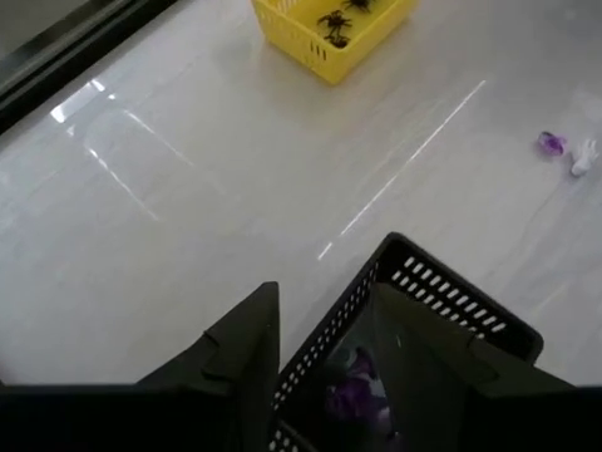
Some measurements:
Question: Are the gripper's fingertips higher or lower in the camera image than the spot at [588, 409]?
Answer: higher

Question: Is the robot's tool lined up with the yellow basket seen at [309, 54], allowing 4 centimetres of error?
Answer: no

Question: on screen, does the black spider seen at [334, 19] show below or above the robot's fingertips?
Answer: above

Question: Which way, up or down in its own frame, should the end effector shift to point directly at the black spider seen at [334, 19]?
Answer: up

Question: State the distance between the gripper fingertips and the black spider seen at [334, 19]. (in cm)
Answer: 36.2 centimetres

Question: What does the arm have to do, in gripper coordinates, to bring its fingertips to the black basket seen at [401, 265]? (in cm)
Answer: 6.6 centimetres to the right, 6.2 centimetres down, 15.7 centimetres forward

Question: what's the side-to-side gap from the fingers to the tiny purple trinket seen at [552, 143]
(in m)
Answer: 0.215 metres to the right

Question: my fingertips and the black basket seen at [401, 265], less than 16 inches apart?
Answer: yes

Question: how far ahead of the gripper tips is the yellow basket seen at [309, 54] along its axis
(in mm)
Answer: 282 millimetres

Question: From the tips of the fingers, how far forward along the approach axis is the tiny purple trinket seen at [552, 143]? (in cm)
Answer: 25.6 centimetres

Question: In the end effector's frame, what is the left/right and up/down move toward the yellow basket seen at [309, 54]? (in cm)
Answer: 0.6 centimetres to the right, 7.8 centimetres up

